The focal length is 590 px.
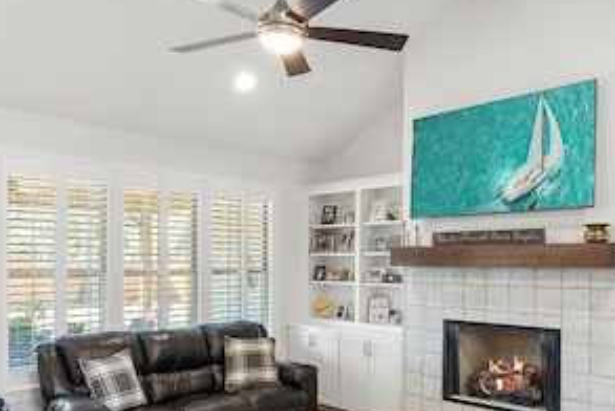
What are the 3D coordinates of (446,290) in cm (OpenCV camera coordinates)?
(115, 72, 474)

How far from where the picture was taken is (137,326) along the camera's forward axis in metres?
5.18

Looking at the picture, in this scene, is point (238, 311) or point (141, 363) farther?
point (238, 311)

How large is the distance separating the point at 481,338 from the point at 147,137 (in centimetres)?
341

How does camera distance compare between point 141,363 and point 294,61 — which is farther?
point 141,363

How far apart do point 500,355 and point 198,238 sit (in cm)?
298

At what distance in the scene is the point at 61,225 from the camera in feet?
15.7

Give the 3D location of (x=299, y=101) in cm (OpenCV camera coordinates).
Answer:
(-7, -94, 562)

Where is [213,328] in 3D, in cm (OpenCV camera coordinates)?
(-83, 111, 512)

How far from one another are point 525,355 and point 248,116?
3.23m

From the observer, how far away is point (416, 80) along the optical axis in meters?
5.16

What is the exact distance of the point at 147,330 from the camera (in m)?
4.86

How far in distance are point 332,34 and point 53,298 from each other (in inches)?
126

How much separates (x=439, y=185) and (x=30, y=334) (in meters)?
3.46

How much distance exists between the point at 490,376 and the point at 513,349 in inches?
11.7

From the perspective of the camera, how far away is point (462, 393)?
182 inches

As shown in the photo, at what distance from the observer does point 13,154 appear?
457cm

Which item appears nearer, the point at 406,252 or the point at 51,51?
the point at 51,51

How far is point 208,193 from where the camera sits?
5.83 meters

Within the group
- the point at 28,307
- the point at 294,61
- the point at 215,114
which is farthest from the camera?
the point at 215,114

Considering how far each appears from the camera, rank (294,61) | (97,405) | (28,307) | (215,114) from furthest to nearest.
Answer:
(215,114) > (28,307) > (97,405) > (294,61)

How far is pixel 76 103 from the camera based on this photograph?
475 centimetres

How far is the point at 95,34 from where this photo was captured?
4.18 metres
